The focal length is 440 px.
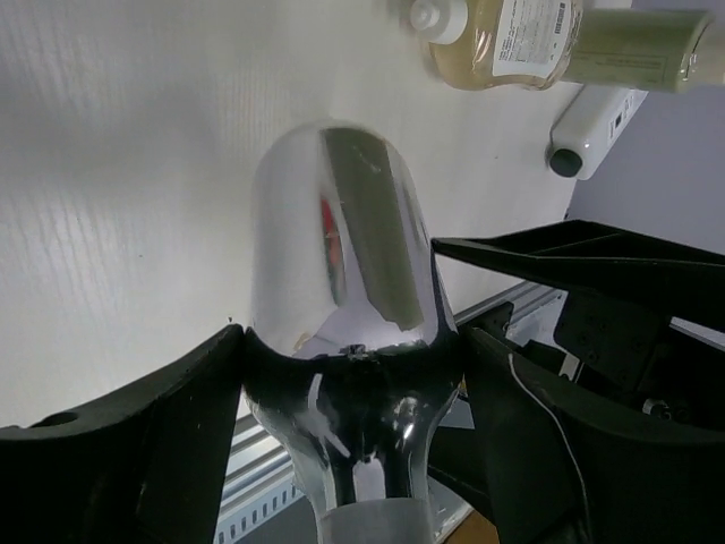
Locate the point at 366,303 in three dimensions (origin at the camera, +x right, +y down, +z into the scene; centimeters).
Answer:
(0.1, 0.8, 13.2)

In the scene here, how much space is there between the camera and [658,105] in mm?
619

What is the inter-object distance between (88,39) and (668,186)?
28.39 inches

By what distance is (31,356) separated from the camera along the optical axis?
22.1 cm

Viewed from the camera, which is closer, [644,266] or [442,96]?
[644,266]

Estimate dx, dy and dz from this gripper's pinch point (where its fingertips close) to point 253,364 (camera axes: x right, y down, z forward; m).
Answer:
(-0.031, 0.007, -0.018)

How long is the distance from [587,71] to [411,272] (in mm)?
413

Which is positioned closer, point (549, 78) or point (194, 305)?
point (194, 305)

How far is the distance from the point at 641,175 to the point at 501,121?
357 mm

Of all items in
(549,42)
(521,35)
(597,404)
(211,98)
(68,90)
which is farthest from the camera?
(549,42)

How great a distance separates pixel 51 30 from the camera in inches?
7.03

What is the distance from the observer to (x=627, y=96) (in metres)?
0.52

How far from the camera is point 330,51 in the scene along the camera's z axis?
27.2cm

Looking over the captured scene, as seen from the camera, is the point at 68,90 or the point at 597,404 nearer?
the point at 597,404

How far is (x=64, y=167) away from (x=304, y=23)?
0.15 m

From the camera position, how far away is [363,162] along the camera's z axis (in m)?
0.17

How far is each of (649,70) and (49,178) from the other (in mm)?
473

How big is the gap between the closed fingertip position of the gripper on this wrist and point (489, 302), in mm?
469

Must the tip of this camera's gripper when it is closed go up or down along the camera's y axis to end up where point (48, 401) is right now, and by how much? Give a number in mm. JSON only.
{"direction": "down", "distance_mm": 49}

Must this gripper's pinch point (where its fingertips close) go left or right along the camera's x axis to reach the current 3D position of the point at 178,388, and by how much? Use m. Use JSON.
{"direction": "left", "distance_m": 0.038}

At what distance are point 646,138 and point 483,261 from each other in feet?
2.06

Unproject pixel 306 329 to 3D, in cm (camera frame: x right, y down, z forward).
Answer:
(-1.7, 1.6, 13.0)

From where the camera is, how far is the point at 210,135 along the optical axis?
0.24 metres

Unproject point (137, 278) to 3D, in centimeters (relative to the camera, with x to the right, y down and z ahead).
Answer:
(-12.6, 0.1, 24.4)

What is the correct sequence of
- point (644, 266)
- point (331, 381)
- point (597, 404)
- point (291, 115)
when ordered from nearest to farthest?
point (597, 404), point (331, 381), point (644, 266), point (291, 115)

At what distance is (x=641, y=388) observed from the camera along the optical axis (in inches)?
6.78

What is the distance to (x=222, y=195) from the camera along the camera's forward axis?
260 millimetres
